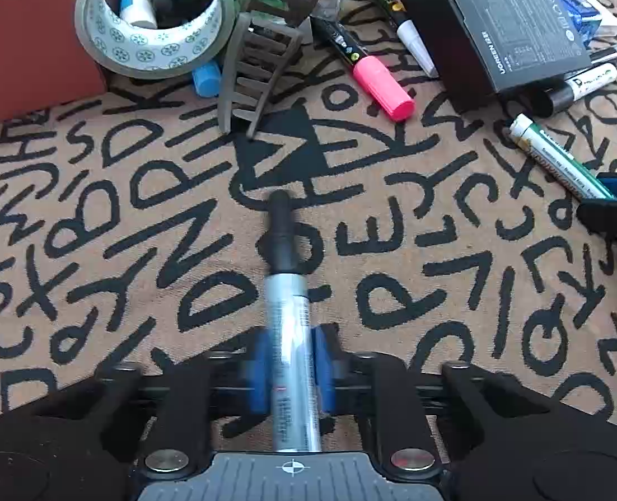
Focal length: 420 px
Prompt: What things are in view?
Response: Several markers, a pink highlighter, a roll of tape, a grey claw clip, a black box and a gripper are on or above a brown cloth printed with black letters.

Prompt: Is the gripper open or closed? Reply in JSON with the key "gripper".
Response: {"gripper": "closed around a marker"}

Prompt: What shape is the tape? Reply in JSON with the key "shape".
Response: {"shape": "ring"}

Prompt: how much deeper in the frame is the pink highlighter at (379, 83) than the black cap at (282, 239)
In cm, please.
Response: 4.2 centimeters

Prompt: Checking: how far is the spot at pixel (584, 175) from my camera right now? In cm, please.
Response: 19.2 centimeters

